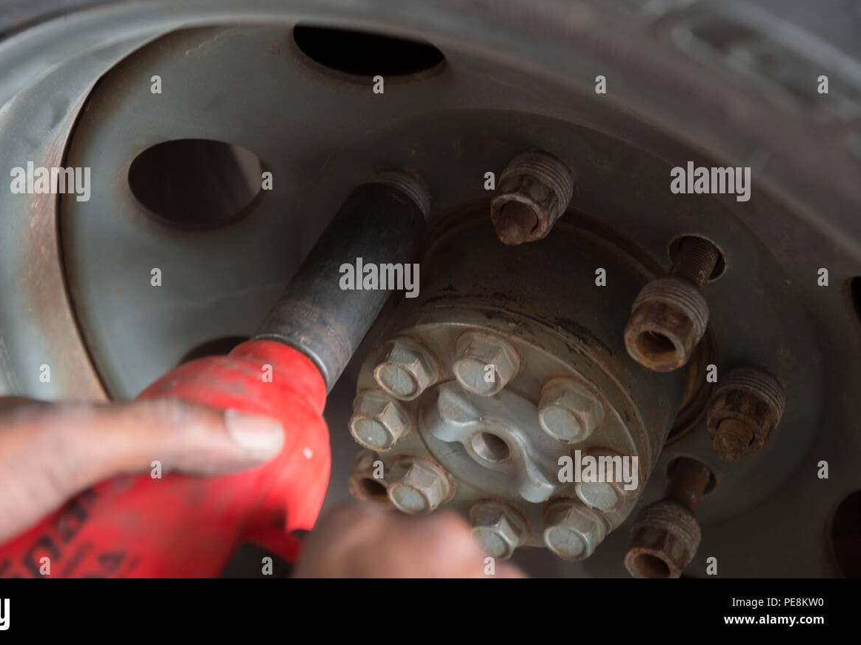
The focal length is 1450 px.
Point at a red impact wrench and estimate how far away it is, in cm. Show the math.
Position in the image: (237, 383)
Edges: (102, 576), (426, 191)
Size in pixels = sqrt((426 - 102)^2 + (576 - 191)^2) = 503 px
Physical size: about 23.1 cm
Depth = focal length * physical size / size in pixels = 1450 * 23.1 / 503 = 66.6 cm
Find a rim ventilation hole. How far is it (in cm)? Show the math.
Position in the image: (364, 51)
Edges: (293, 38), (441, 61)
Size in pixels = sqrt((441 - 293)^2 + (61 - 38)^2) = 150 px
Physical size: about 9.7 cm
Depth = focal length * physical size / size in pixels = 1450 * 9.7 / 150 = 93.8 cm
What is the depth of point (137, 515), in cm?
61.9
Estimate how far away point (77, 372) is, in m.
0.971
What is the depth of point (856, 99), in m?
0.559
